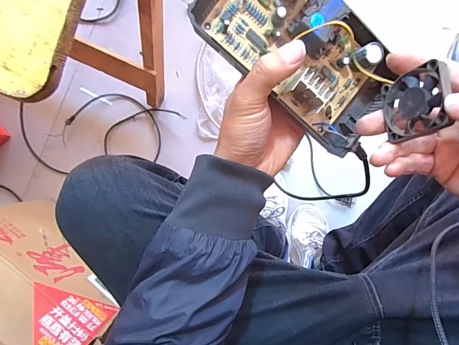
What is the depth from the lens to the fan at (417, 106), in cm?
24.9
